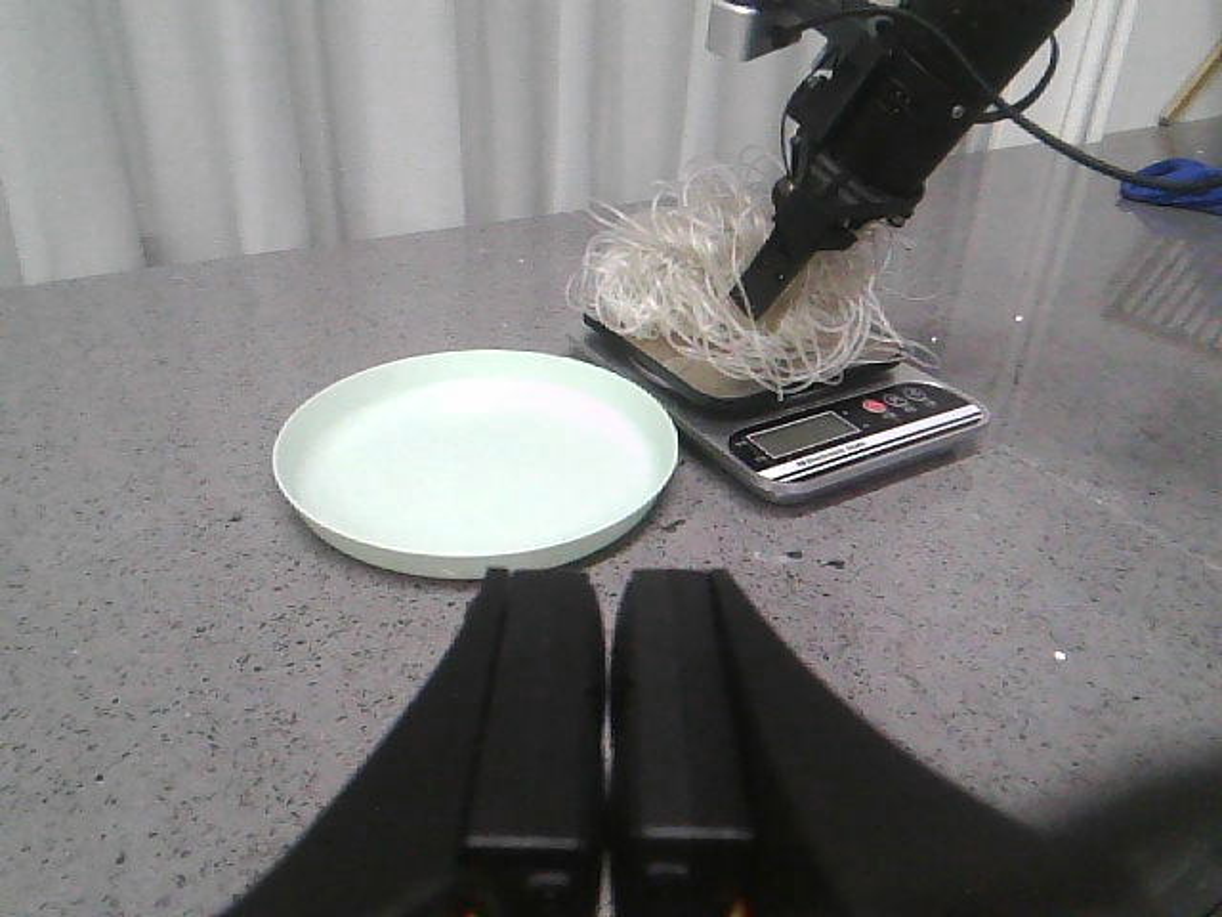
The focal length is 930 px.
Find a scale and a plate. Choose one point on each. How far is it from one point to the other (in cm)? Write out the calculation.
Scale: at (829, 438), depth ≈ 44.6 cm
Plate: at (461, 463), depth ≈ 44.9 cm
Difference in the image plane ≈ 17.7 cm
Depth difference = 44.9 − 44.6 = 0.3 cm
Distance = √(difference in the image plane² + depth difference²) = √(17.7² + 0.3²) = 17.7 cm
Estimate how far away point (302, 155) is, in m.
0.716
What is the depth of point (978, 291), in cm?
69.0
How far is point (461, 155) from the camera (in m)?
0.766
